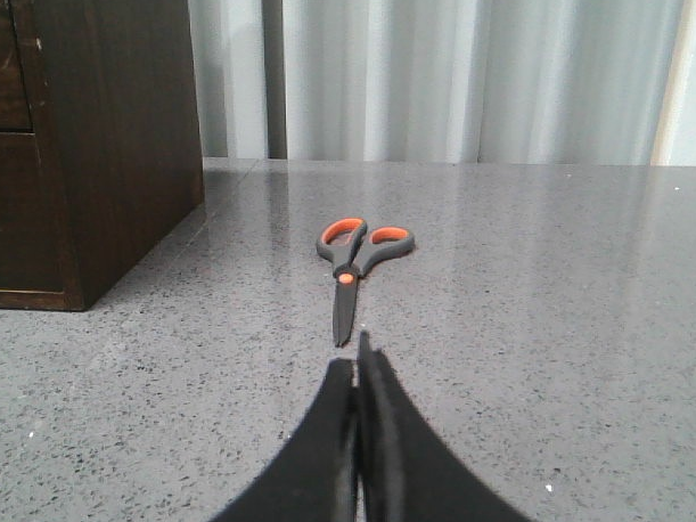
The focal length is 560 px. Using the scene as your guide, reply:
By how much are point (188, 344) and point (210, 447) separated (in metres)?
0.090

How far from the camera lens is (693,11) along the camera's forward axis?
26.67 inches

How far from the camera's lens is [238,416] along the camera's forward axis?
267 millimetres

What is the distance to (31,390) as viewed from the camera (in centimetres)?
28.3

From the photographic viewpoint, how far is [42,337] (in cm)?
32.8

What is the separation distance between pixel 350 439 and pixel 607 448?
0.212m

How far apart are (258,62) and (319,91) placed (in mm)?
88

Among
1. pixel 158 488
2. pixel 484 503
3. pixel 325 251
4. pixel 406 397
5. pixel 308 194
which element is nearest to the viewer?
pixel 484 503

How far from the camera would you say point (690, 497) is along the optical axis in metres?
0.226

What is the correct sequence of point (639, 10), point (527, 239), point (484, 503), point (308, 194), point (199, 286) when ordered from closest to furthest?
point (484, 503) < point (199, 286) < point (527, 239) < point (308, 194) < point (639, 10)

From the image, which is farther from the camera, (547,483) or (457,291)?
(457,291)

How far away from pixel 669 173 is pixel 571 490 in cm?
61.9

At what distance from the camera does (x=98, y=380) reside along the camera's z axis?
292 millimetres

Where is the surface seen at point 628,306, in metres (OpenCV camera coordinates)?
(0.188, 0.030, 0.379)

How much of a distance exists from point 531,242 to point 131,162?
1.087ft

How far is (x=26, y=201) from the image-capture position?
1.069 feet

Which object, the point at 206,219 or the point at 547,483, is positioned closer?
the point at 547,483

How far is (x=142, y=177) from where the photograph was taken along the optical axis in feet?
1.413

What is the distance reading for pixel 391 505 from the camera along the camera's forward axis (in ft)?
0.219

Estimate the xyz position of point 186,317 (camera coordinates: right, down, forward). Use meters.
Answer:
(-0.101, 0.035, 0.353)

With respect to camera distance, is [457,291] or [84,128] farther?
[457,291]

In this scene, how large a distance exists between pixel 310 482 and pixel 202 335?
275 millimetres

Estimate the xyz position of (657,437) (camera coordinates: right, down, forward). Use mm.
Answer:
(141, 80, 259)
